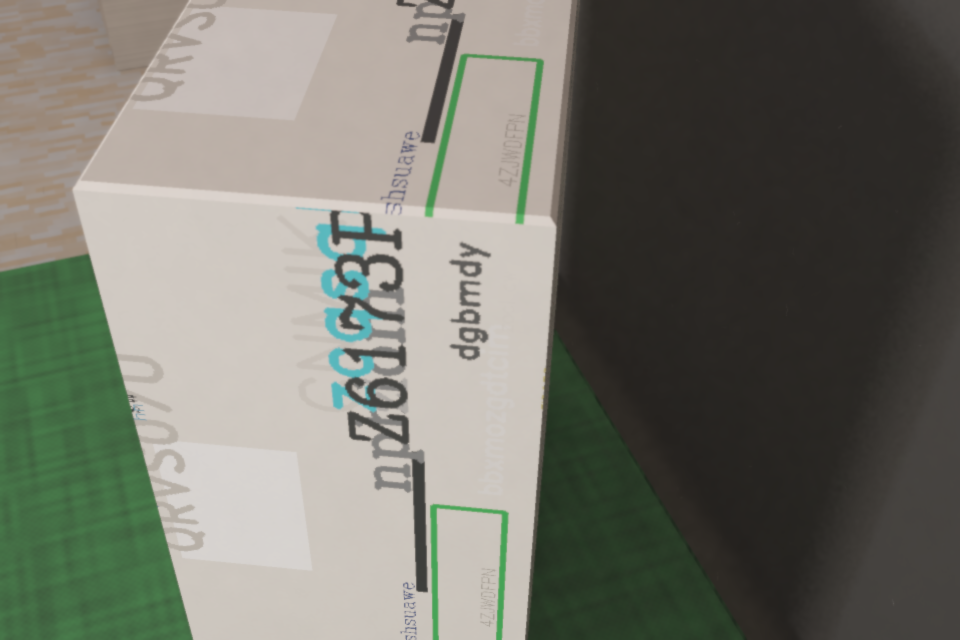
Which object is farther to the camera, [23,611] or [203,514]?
[23,611]

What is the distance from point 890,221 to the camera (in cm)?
25.8

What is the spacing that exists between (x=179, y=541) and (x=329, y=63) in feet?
0.252

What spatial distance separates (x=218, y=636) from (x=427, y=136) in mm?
100

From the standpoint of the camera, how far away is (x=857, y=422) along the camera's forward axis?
28.8 centimetres

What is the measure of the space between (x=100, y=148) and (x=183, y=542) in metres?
0.068

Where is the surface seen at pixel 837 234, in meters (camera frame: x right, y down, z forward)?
(0.085, -0.020, 0.278)

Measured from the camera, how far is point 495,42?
160mm

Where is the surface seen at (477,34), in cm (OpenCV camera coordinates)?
(0.0, -4.0, 16.2)

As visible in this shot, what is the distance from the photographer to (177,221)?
136mm

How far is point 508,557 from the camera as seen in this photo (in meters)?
0.173

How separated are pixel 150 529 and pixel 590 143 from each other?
19.4cm

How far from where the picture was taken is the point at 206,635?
197 mm

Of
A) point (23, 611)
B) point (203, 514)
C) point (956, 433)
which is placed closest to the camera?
point (203, 514)

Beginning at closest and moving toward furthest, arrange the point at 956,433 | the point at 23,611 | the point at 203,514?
the point at 203,514
the point at 956,433
the point at 23,611

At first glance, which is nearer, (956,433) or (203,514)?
(203,514)

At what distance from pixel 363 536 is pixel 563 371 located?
0.241 m

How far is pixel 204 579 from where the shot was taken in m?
0.185

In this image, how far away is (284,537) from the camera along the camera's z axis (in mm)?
176

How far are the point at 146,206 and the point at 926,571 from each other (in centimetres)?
21.3

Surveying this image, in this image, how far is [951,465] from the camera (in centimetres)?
25.7

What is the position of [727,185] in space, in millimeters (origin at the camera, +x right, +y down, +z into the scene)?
(68, -37, 322)

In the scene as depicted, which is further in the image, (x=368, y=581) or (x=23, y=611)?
(x=23, y=611)
